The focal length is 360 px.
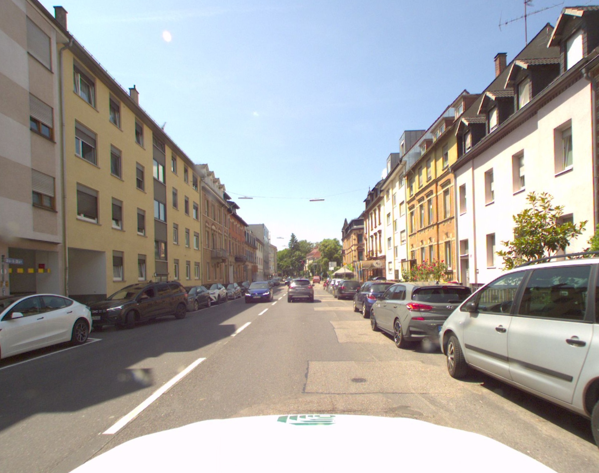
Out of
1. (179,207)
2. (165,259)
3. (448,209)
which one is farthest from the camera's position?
(179,207)

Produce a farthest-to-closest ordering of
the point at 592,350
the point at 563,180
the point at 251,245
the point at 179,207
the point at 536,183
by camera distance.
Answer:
the point at 251,245
the point at 179,207
the point at 536,183
the point at 563,180
the point at 592,350

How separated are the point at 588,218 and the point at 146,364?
13215 millimetres

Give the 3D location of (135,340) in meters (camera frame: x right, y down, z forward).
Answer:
(-4.60, 2.89, 9.81)

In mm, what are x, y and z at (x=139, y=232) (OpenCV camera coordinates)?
(-10044, -161, 22711)

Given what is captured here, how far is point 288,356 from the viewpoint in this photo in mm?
6833

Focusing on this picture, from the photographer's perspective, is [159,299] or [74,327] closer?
[74,327]

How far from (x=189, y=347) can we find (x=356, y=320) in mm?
6978

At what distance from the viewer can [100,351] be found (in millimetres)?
8321

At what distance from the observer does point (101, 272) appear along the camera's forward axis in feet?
59.0

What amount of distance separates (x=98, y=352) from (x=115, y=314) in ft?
14.1

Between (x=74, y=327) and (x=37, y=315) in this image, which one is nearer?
(x=37, y=315)

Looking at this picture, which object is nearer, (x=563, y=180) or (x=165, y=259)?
(x=563, y=180)

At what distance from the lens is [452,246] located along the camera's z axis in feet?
74.0

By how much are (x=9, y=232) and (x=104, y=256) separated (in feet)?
21.4

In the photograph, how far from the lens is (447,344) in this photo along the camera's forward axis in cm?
563

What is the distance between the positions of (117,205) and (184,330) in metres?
11.5

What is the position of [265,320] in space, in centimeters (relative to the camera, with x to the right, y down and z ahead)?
(-130, 321, 1354)

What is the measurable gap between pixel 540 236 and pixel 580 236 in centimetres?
324

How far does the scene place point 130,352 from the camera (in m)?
7.81

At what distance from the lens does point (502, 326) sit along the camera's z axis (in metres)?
4.13

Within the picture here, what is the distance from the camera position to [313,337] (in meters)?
9.37

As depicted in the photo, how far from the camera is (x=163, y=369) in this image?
6.08 meters
